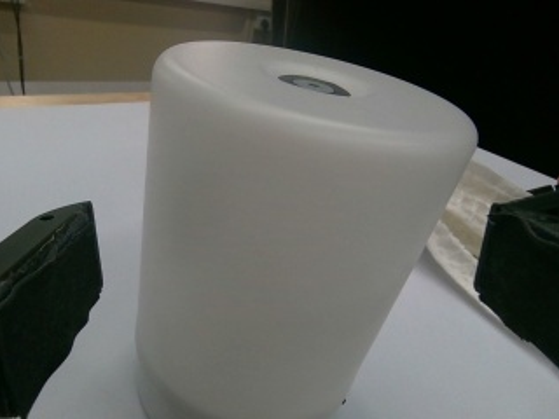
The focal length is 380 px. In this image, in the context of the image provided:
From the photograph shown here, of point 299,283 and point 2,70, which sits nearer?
point 299,283

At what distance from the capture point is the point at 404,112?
9.0cm

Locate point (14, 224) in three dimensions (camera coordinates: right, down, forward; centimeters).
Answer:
(-15.0, 0.8, 20.1)

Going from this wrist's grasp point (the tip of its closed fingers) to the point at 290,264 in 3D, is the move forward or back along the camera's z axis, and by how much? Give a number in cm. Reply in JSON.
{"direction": "back", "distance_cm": 2.8}

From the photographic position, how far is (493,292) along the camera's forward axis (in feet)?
0.30

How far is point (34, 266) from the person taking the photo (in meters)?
0.06

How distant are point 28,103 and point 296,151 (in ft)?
1.39

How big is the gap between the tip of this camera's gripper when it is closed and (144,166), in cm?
20.7

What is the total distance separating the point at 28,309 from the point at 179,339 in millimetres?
48

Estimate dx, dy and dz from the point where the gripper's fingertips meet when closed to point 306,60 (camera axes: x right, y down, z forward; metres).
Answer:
(0.008, -0.048, 0.006)

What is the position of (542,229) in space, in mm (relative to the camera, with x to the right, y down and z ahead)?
(51, 4, 78)

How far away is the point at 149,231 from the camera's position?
0.336ft

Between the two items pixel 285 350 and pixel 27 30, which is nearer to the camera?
pixel 285 350

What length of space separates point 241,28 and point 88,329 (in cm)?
177.4

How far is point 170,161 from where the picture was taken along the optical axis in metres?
0.09

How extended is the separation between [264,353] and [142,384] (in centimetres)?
6.1

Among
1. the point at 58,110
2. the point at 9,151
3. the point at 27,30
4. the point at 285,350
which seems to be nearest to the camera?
the point at 285,350

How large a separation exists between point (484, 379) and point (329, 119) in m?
0.18

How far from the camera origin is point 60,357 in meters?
0.07

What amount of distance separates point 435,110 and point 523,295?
0.05m

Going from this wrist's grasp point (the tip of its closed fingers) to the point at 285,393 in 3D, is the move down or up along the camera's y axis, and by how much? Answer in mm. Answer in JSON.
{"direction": "down", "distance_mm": 49}

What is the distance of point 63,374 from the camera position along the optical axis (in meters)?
0.14

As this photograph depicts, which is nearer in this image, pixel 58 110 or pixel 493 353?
pixel 493 353

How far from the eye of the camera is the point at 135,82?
1.54 metres

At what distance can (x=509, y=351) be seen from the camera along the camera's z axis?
8.23 inches

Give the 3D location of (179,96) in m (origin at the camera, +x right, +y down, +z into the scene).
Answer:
(-0.021, -0.024, 0.079)

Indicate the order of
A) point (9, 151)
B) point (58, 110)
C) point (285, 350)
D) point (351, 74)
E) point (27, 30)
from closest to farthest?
point (285, 350)
point (351, 74)
point (9, 151)
point (58, 110)
point (27, 30)
